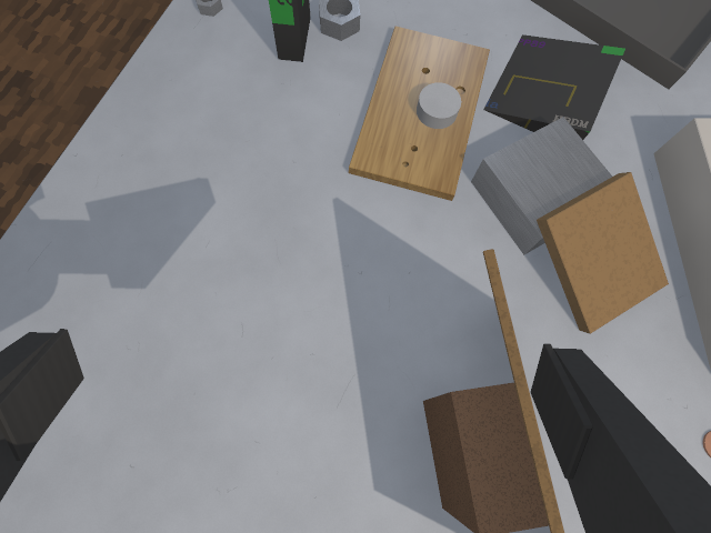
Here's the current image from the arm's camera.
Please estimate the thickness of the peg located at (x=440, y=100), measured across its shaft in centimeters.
3.1

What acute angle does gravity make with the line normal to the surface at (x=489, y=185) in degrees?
90

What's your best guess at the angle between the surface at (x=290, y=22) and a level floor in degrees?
90

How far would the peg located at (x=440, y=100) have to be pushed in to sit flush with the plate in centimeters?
1.3

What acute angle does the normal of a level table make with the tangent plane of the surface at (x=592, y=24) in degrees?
0

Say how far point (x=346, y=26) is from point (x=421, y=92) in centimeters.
9.0

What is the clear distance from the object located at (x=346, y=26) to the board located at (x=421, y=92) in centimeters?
2.8

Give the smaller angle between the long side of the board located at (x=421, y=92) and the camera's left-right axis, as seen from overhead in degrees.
74

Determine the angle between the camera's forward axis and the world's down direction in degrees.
19

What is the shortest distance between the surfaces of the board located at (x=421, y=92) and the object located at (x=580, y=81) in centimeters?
0.7

